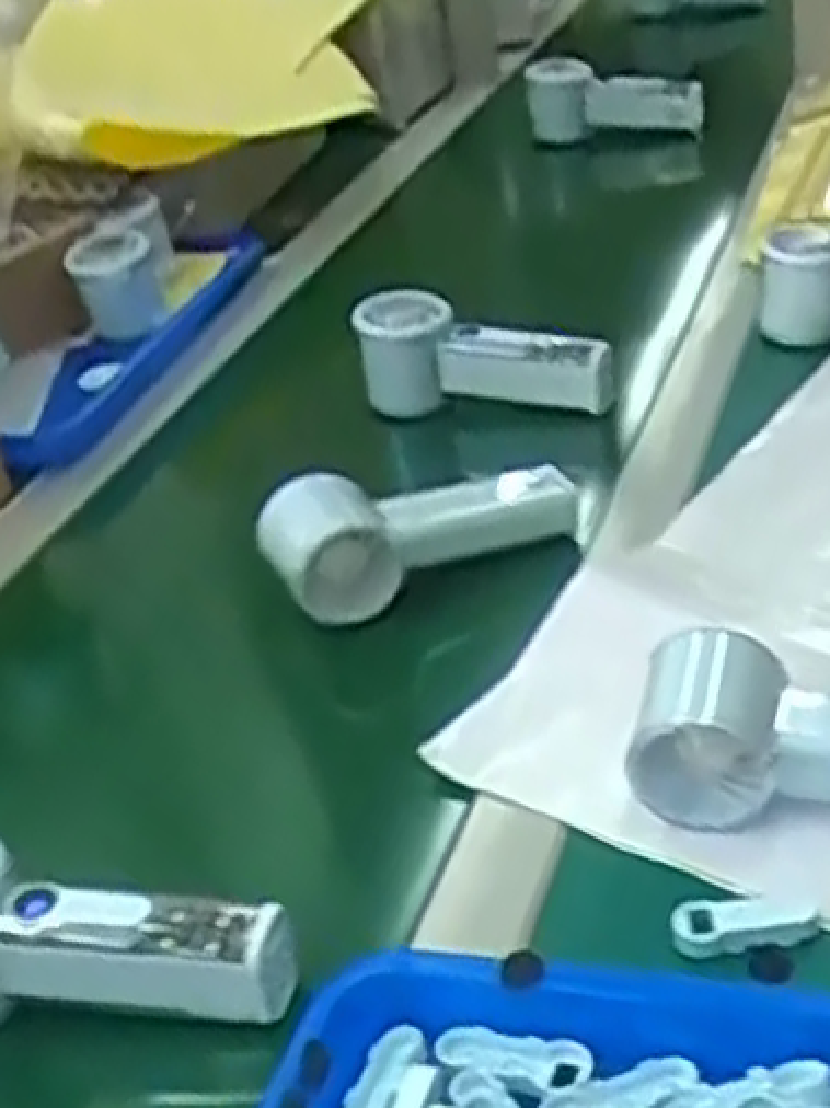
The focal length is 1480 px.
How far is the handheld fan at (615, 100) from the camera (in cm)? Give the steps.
Edges: (526, 104), (703, 90)
True size ≈ 14.3 cm
Apparent size = √((703 - 526)² + (104 - 90)²) = 178 px
Depth = focal length · true size / apparent size = 1480 · 14.3 / 178 = 118.9 cm
